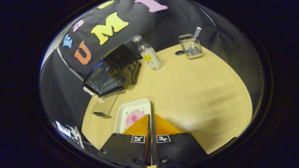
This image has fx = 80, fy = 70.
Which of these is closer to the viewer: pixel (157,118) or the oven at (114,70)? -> Looks like pixel (157,118).
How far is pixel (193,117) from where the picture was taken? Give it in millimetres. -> 135mm from the camera.
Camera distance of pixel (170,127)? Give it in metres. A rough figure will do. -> 0.09m, roughly.
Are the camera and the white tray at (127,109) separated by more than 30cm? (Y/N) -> N
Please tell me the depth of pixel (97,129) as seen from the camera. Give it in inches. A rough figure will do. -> It's roughly 11in from the lens.
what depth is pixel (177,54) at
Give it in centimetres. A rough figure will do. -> 33cm.
